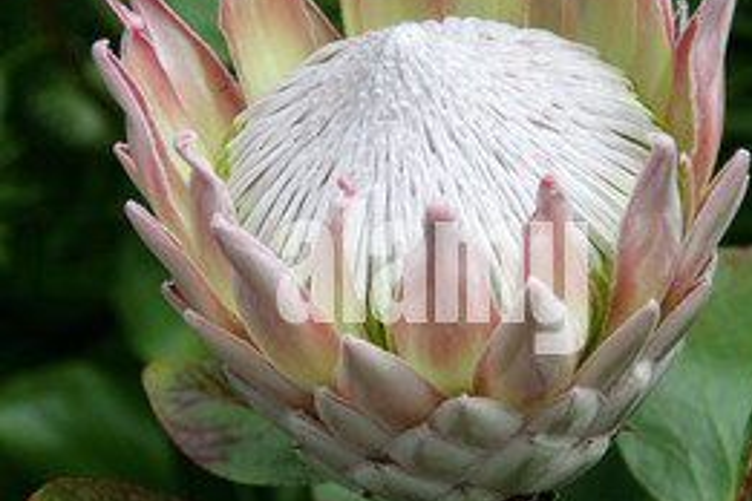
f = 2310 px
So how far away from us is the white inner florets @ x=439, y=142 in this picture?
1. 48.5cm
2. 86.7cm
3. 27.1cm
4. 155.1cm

1

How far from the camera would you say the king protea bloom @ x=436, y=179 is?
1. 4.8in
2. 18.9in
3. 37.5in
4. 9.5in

2

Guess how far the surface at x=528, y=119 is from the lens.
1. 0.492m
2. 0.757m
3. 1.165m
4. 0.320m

1

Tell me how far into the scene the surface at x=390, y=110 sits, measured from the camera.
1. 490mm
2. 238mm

1

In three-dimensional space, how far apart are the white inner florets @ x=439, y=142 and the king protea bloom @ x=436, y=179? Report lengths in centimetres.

0.9cm

